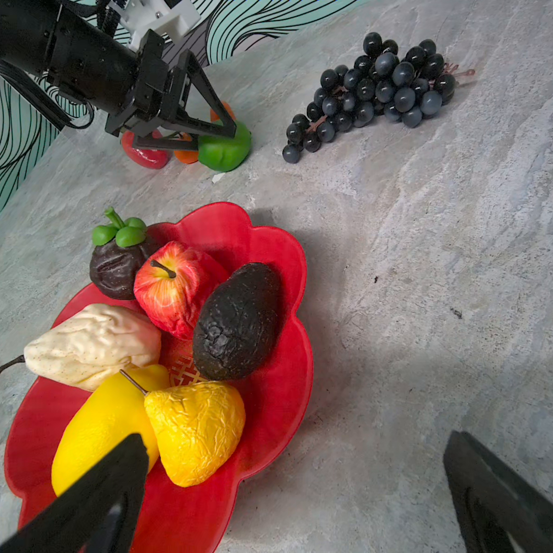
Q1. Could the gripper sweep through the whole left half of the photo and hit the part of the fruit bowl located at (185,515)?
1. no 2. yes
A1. 2

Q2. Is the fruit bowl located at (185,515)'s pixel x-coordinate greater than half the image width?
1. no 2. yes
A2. 1

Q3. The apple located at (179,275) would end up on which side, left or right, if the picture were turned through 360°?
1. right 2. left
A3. 2

